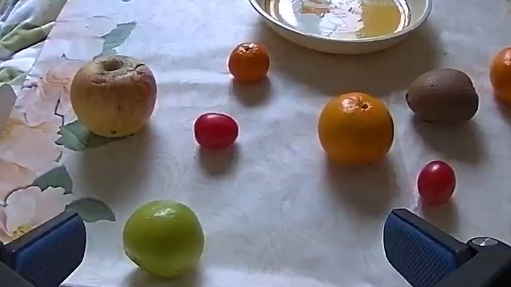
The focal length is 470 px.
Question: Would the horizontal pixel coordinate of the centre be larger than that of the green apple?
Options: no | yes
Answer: yes

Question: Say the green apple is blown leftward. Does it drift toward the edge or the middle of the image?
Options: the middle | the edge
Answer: the edge

